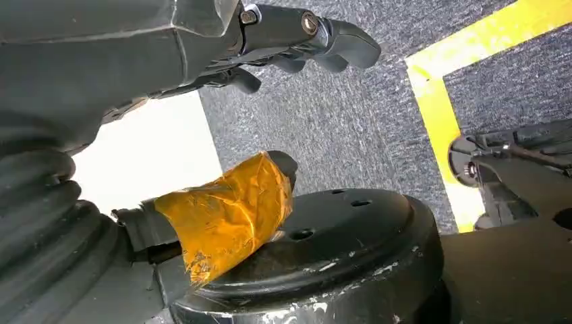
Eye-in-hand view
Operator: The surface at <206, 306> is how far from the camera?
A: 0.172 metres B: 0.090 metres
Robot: B: 0.090 metres
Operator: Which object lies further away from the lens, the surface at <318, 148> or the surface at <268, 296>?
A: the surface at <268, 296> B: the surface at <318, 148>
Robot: B: the surface at <318, 148>
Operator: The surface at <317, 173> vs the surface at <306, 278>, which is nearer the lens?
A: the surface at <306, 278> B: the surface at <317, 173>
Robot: A: the surface at <306, 278>
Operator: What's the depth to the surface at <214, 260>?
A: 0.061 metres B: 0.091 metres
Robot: B: 0.091 metres
